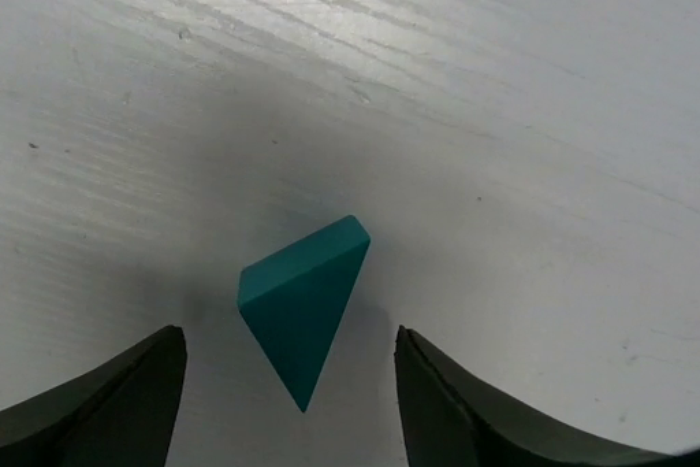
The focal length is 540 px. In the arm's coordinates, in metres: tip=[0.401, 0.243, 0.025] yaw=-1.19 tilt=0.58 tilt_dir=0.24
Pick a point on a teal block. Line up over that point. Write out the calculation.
Teal block: pixel (294, 293)
Spot straight below the gripper: (289, 341)
Error right in the picture ≈ 0.001 m
Error up in the picture ≈ 0.018 m
Picture right, in the arm's axes = (cos(yaw), sin(yaw)) = (cos(-1.19), sin(-1.19)) = (0.372, -0.928)
Picture up, in the arm's axes = (-sin(yaw), cos(yaw)) = (0.928, 0.372)
Move = error right × picture right + error up × picture up = 0.001 × (0.372, -0.928) + 0.018 × (0.928, 0.372) = (0.017, 0.006) m
Target = tip + move = (0.401, 0.243) + (0.017, 0.006) = (0.418, 0.249) m
Distance to move = √(0.017² + 0.006²) = 0.018 m
Lined up to begin with (within 0.02 m)? 0.018 < 0.02, so yes
